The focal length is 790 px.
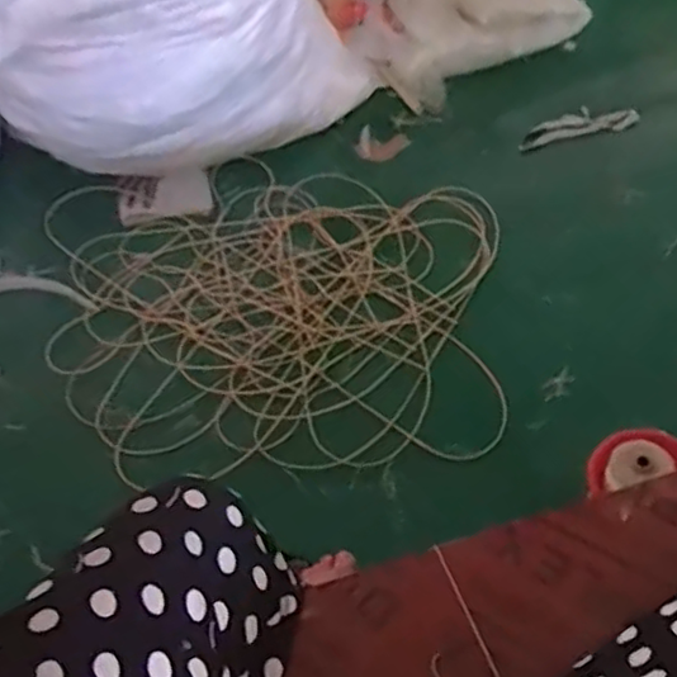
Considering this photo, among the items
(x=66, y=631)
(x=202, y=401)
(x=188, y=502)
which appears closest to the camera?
(x=66, y=631)

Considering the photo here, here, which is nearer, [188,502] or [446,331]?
[188,502]

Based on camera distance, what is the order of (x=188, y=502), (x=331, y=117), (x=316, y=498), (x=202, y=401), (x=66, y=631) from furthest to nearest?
1. (x=331, y=117)
2. (x=202, y=401)
3. (x=316, y=498)
4. (x=188, y=502)
5. (x=66, y=631)

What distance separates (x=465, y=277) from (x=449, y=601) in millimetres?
1220

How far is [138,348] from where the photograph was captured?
5.591 feet

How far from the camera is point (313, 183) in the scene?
6.531 ft

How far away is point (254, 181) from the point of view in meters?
2.09

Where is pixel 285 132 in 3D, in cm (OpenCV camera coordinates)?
(-14.1, -55.2, 215.1)

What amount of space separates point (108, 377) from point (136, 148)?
28.54 inches

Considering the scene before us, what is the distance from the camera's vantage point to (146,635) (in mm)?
513

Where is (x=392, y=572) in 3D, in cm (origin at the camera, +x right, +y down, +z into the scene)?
(4.4, 19.0, 63.0)

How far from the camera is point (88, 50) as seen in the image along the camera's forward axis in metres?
1.82

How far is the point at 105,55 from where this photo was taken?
72.11 inches

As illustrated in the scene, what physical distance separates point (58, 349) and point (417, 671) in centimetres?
133.9

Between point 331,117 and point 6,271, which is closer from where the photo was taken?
point 6,271

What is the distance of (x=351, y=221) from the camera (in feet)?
6.30

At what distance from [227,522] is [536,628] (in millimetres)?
258

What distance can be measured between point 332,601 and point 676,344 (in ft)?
3.94

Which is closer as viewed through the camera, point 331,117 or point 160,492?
point 160,492

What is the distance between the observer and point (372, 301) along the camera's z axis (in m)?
1.72

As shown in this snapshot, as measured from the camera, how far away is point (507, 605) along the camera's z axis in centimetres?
61.8

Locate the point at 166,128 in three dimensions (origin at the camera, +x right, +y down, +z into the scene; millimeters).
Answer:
(-432, -527, 2024)

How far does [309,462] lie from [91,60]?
1.05 metres
